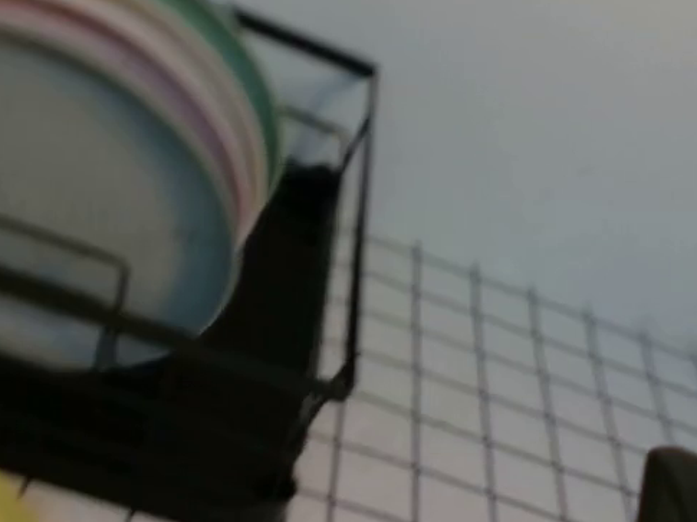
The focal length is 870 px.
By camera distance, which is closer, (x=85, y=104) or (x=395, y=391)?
(x=85, y=104)

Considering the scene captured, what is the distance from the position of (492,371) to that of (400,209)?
5.38 inches

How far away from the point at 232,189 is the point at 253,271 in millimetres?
143

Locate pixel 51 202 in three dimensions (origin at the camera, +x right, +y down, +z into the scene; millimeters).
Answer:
(-134, -27, 395)

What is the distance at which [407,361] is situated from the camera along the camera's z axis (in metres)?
0.559

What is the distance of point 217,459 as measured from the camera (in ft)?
1.405

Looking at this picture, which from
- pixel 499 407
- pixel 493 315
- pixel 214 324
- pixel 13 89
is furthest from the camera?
pixel 493 315

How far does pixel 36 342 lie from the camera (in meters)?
0.423

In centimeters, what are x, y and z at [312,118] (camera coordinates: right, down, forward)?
(-2.5, -9.8, 59.5)

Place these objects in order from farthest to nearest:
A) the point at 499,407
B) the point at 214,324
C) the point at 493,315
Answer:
the point at 493,315 → the point at 499,407 → the point at 214,324

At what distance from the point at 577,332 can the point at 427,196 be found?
0.154 m

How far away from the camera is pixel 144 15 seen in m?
0.383

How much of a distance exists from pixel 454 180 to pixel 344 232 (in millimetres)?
87

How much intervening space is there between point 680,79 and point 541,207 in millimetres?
124

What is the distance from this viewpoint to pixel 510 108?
0.578m

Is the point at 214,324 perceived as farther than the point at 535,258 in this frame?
No

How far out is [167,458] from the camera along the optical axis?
416mm

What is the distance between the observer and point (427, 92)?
57.7 cm

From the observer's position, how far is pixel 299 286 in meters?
0.544

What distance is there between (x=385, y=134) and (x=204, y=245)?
8.93 inches

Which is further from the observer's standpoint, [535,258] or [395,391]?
[535,258]

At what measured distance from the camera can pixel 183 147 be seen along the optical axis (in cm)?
37.9

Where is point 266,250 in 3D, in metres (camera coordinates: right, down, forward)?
(-0.053, -0.006, 0.557)
